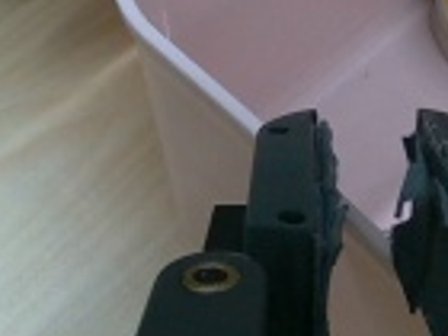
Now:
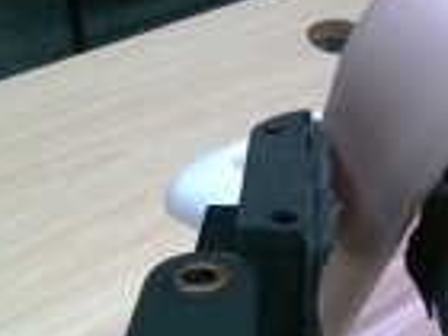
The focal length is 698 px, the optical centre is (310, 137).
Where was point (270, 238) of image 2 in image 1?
on the gripper
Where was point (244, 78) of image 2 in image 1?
out of view
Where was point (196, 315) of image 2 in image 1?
on the gripper
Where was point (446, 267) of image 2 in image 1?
on the gripper
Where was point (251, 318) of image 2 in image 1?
on the gripper
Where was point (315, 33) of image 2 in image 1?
out of view
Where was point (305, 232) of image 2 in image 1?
on the gripper
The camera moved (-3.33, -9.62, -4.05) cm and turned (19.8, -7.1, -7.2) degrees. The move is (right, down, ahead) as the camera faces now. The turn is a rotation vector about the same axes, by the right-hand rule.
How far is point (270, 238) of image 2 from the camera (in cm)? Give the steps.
Same point in image 1: it moves with the camera, so can't triangulate
Estimated depth ≈ 7.5 cm
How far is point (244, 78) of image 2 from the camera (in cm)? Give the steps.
Same point in image 1: out of view, so can't triangulate
Estimated depth ≈ 52.0 cm
